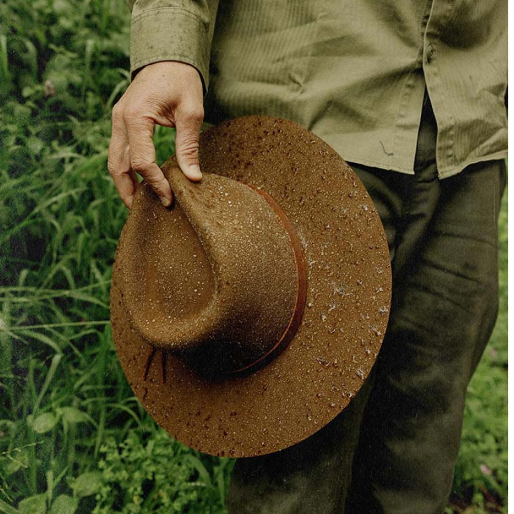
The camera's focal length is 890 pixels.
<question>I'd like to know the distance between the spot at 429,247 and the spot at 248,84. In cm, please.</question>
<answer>Estimated: 31.6 cm.</answer>
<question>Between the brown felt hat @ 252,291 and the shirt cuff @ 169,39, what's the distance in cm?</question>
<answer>30.4 cm or so.</answer>
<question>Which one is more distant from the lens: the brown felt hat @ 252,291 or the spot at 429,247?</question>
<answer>That would be the spot at 429,247.</answer>
